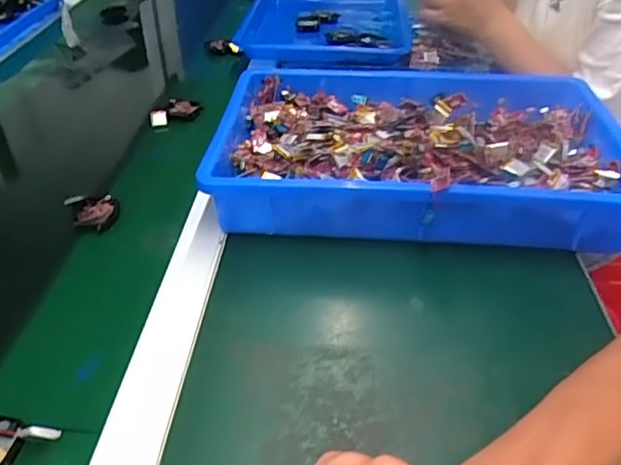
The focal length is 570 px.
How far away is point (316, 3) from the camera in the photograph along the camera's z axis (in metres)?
1.02

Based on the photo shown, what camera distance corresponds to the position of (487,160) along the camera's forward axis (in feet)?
1.64

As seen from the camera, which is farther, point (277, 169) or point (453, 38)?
point (453, 38)

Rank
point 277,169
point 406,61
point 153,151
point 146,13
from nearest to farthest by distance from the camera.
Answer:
point 277,169 < point 153,151 < point 406,61 < point 146,13

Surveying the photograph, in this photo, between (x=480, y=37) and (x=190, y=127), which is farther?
(x=480, y=37)

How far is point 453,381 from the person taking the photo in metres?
0.39

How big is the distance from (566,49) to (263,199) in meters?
0.53

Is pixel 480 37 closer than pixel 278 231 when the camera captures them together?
No

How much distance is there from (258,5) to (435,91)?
572mm

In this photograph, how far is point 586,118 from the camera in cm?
58.0

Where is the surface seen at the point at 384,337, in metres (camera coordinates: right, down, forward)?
(0.053, 0.076, 0.417)

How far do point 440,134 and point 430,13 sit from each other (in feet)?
1.16

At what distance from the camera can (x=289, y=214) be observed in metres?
0.48

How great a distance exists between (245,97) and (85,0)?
0.68 meters

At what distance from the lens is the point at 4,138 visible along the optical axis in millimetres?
2163

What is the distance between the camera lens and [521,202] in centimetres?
45.0

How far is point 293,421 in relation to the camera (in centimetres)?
35.7

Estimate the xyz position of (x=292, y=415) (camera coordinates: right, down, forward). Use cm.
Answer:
(-1.2, 11.6, 36.0)

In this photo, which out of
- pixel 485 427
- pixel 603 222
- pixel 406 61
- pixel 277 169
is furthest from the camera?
pixel 406 61

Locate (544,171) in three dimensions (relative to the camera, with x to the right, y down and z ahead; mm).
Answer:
(203, -53, 509)

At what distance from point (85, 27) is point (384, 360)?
108.3 cm

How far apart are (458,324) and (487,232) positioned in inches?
3.41

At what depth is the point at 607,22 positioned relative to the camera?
0.69m
